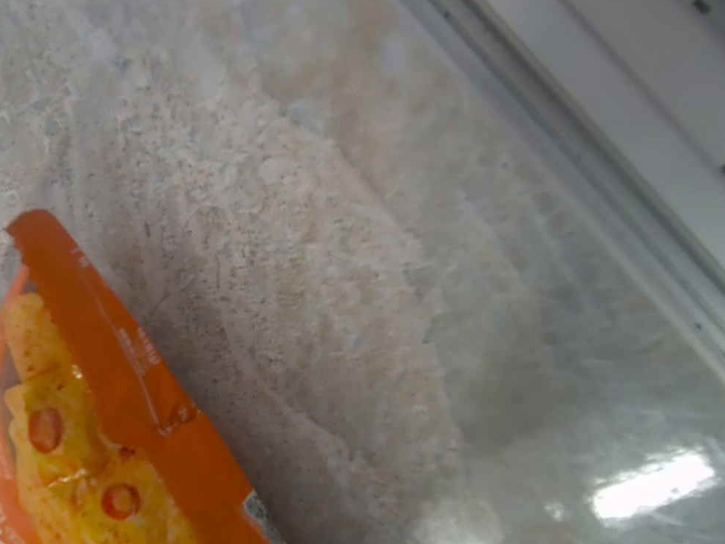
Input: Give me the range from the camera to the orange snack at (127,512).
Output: approx. 0.097 m
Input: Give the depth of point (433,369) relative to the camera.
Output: approx. 0.116 m
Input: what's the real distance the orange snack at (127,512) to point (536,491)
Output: approx. 0.091 m
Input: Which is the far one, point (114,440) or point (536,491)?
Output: point (536,491)
